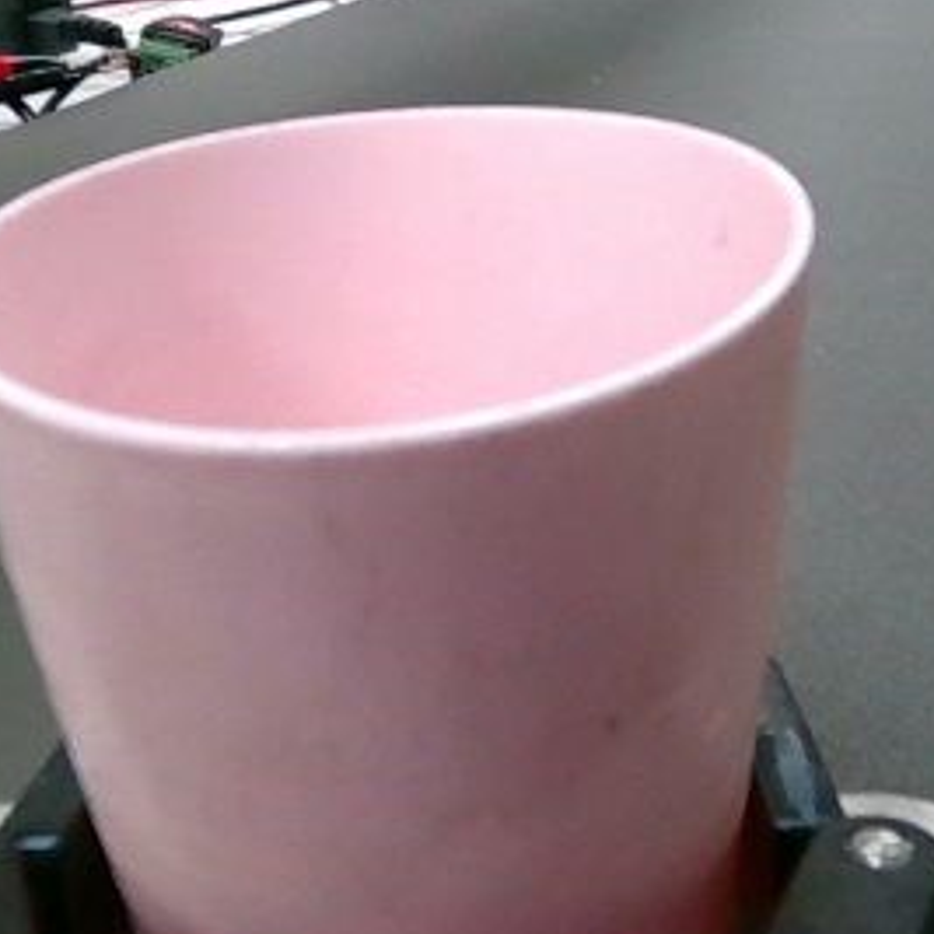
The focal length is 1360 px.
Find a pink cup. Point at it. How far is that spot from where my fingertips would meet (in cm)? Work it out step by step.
Where the fingertips would meet: pixel (458, 786), depth ≈ 16.4 cm
Pink cup: pixel (473, 624), depth ≈ 9.1 cm
Forward = object depth - fingertip depth = 9.1 - 16.4 = -7.3 cm
Right of the fingertips ≈ 0.6 cm
Down from the fingertips ≈ -3.9 cm
Straight-line distance = √(forward² + right² + down²) = √((-7.3)² + 0.6² + (-3.9)²) = 8.3 cm
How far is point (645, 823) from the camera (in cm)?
10.6
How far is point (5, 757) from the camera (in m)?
0.178
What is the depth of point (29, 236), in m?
0.118
